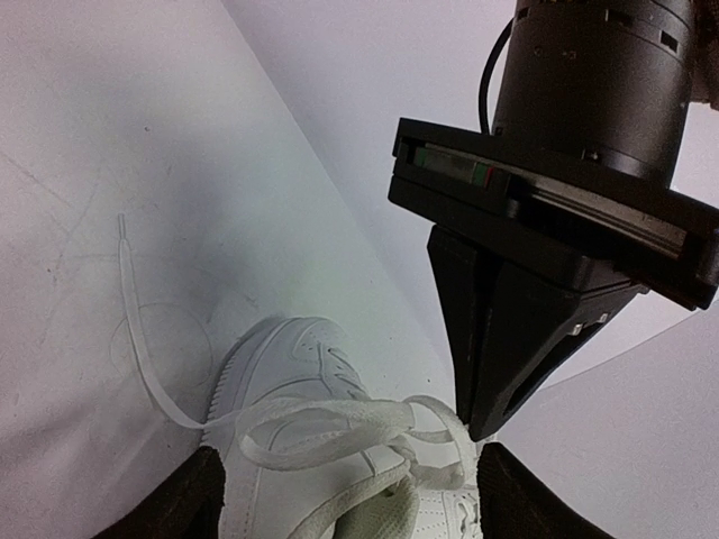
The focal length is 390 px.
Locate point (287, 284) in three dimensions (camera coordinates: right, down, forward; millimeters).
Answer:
(-60, 14, 358)

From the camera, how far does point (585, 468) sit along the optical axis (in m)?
0.59

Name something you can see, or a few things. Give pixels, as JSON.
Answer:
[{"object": "flat white lace", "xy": [327, 427]}]

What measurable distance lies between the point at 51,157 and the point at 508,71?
22.6 cm

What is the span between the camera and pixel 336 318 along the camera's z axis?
1.379 feet

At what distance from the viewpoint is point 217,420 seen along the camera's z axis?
0.19 metres

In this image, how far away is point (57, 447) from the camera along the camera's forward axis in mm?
117

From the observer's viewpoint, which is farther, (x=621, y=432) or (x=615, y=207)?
(x=621, y=432)

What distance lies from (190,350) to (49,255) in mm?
100

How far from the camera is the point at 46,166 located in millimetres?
163

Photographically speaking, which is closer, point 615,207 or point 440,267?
point 615,207

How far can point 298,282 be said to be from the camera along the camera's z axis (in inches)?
14.93

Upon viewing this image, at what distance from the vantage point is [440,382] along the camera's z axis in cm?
70.8

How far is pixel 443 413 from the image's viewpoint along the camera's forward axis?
12.7cm

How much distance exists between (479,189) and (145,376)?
18.1cm

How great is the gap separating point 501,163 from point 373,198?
0.62 meters

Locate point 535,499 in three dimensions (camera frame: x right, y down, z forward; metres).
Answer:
(0.038, 0.047, 0.064)

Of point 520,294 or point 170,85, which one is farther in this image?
point 170,85
